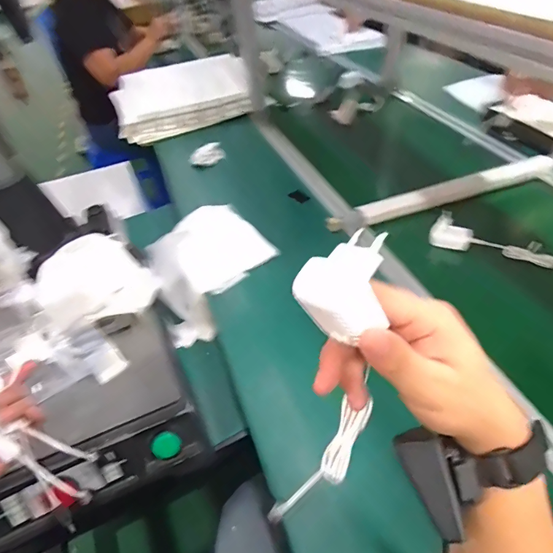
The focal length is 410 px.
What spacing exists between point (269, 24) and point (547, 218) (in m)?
1.47

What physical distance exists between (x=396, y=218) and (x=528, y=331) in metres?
0.36

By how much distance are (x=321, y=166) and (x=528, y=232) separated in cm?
69.9

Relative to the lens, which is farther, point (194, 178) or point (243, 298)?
point (194, 178)

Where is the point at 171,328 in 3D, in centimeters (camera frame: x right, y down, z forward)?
(-19.6, 9.8, 75.8)

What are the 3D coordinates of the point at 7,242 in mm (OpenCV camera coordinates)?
(-353, -45, 535)

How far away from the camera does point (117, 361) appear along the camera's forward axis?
608 millimetres

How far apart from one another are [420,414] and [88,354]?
520mm

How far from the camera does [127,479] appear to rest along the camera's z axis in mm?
553

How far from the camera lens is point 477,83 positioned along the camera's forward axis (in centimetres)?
114.7

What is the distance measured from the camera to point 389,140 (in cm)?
134.4

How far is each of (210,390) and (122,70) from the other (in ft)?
4.28

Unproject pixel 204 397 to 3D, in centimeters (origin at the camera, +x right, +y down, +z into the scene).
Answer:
(-11.7, 19.7, 65.9)

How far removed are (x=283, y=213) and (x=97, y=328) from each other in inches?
22.44

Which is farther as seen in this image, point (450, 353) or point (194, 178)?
point (194, 178)

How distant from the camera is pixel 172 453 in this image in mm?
571

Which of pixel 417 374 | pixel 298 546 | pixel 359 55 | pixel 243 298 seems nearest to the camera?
pixel 417 374

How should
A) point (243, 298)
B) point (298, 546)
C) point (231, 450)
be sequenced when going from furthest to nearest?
point (243, 298) > point (231, 450) > point (298, 546)

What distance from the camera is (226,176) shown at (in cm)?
107.5

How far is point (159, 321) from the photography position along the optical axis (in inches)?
29.58

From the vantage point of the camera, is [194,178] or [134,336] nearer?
[134,336]

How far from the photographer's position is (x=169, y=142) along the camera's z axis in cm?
113.5

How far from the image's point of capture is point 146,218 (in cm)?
105.1
